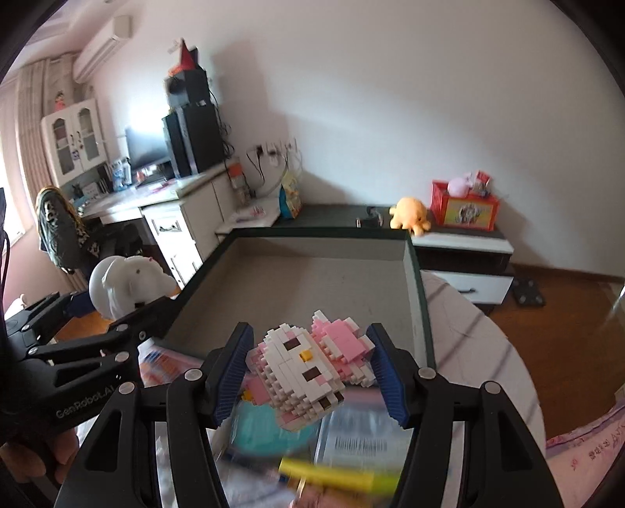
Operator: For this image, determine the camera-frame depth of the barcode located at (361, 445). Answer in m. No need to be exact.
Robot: Estimated at 0.14 meters.
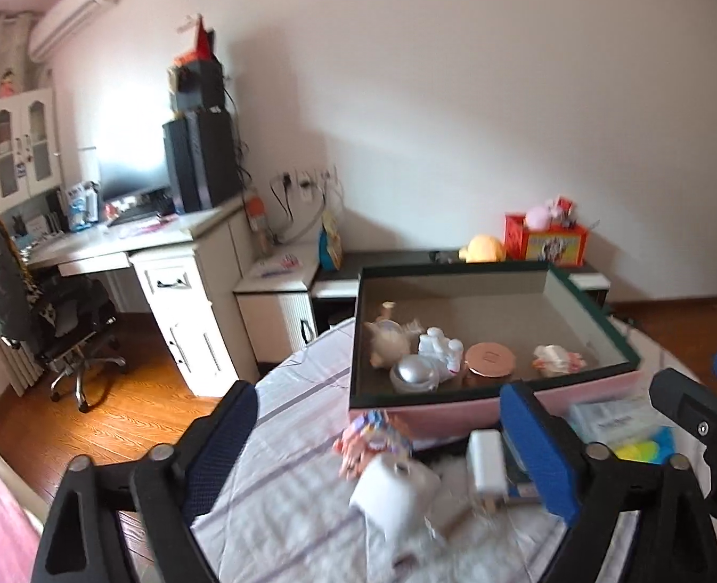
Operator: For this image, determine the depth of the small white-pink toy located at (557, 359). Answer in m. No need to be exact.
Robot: Estimated at 0.28 meters.
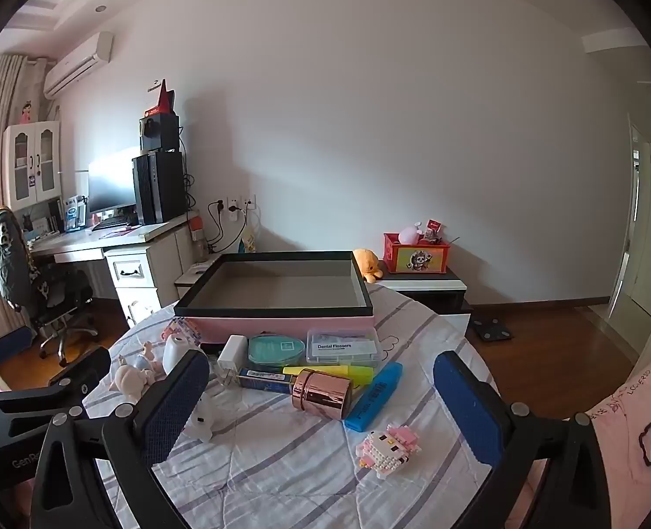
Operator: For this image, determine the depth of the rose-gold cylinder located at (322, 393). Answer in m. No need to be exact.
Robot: Estimated at 0.23 meters.
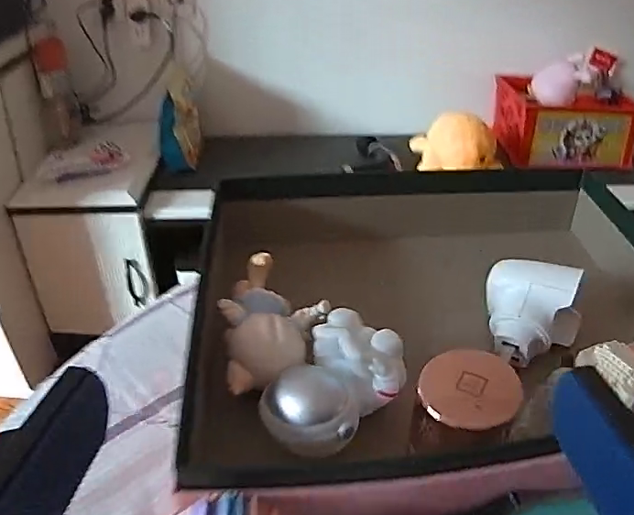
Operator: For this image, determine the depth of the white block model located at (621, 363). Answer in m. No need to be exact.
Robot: Estimated at 0.26 meters.
